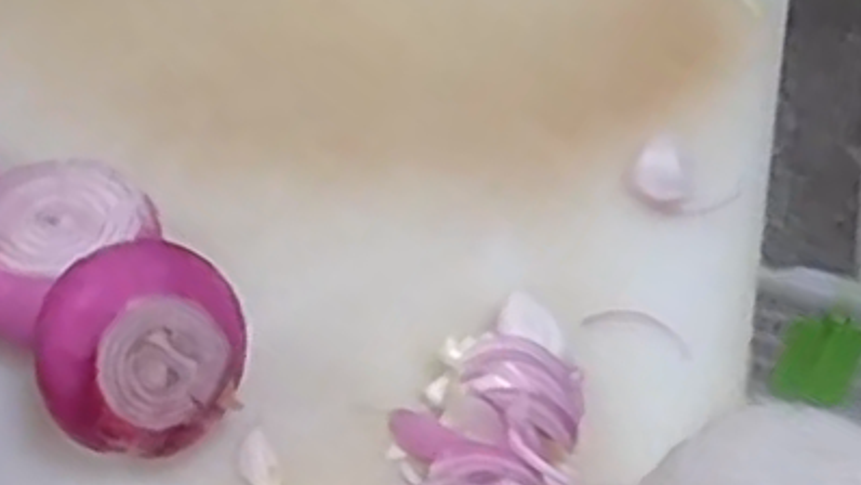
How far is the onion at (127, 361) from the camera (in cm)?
55.4
